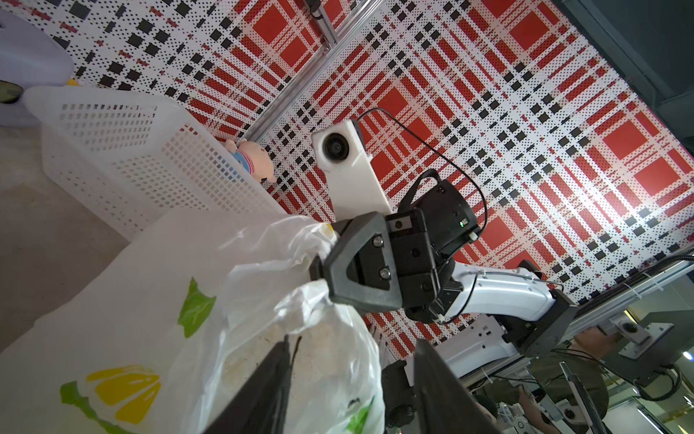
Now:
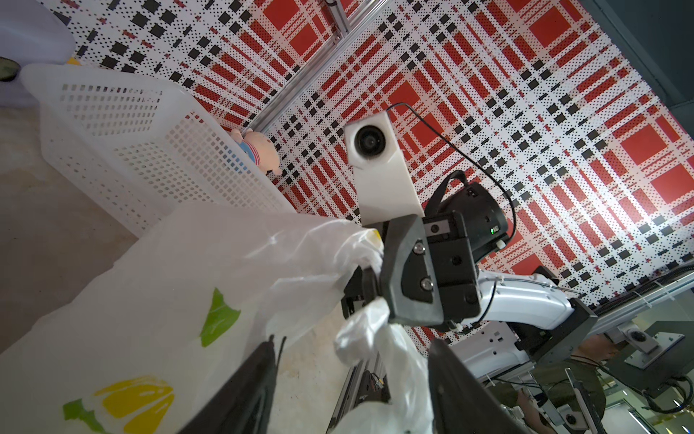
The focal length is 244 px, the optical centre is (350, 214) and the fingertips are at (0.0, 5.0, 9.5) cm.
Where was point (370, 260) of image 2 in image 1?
[319, 249]
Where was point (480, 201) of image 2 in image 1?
[448, 197]
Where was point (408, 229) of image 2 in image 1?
[365, 223]
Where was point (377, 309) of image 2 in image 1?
[315, 287]
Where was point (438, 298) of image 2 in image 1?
[397, 286]
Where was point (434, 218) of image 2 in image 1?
[399, 215]
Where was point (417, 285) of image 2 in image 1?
[377, 275]
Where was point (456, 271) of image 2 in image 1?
[415, 262]
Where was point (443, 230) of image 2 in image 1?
[406, 226]
